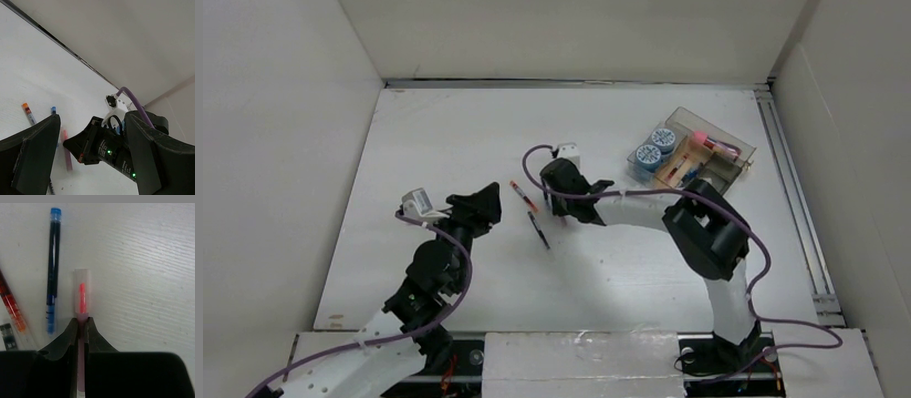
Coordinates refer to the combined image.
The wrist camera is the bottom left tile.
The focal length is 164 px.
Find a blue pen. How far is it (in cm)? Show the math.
Pixel: (52, 270)
Edges: (50, 334), (56, 207)
Size in pixels = sqrt((56 - 50)^2 + (334 - 207)^2) = 127 px
True size: about 11.4 cm
Depth = focal length * true size / size in pixels = 164 * 11.4 / 127 = 14.7 cm
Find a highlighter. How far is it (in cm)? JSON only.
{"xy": [82, 293], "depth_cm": 15.0}
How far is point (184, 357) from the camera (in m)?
0.150
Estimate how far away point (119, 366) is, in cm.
3.2
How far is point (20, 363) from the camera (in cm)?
3.2
